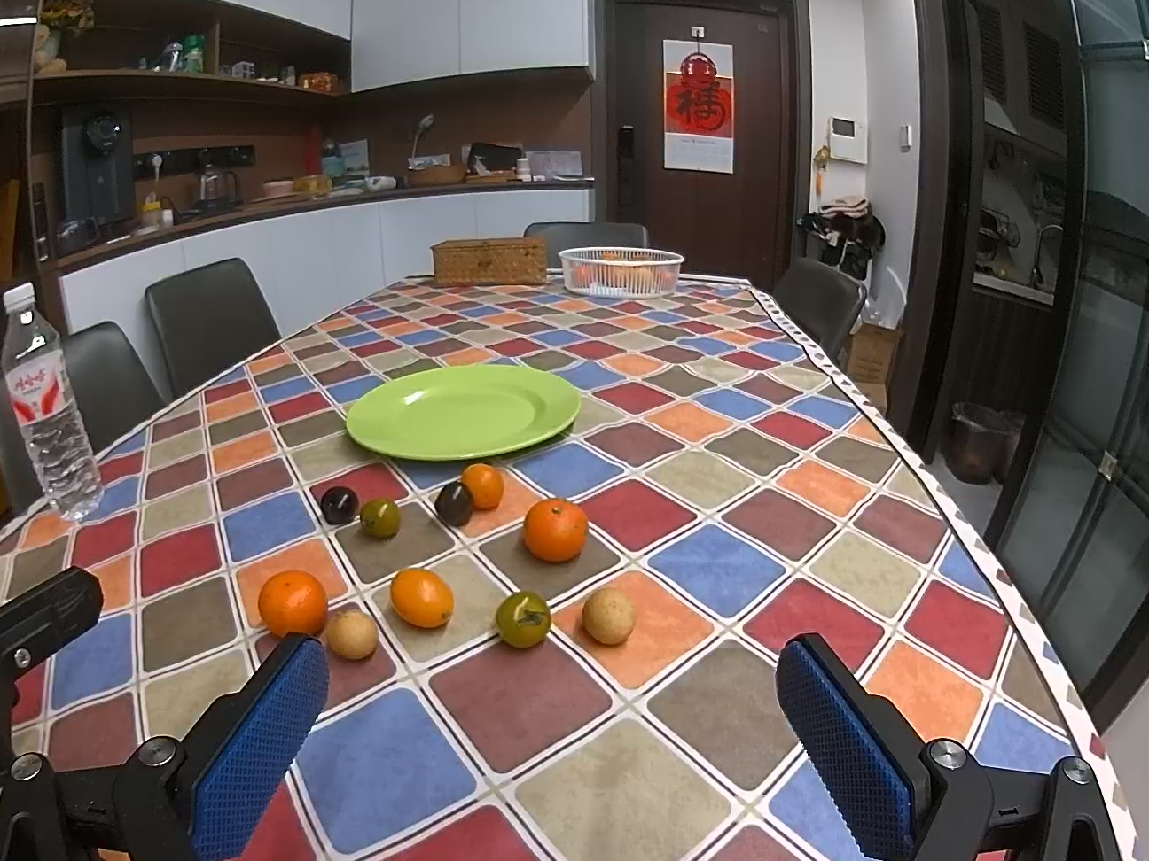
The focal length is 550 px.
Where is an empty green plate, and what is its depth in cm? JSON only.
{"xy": [464, 413], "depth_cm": 51.8}
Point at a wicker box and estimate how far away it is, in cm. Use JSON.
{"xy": [490, 262], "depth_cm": 113.6}
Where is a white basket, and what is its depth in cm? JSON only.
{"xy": [621, 271], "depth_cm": 97.6}
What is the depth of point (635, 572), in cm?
32.2
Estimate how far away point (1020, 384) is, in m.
1.69
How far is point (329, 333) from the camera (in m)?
0.86
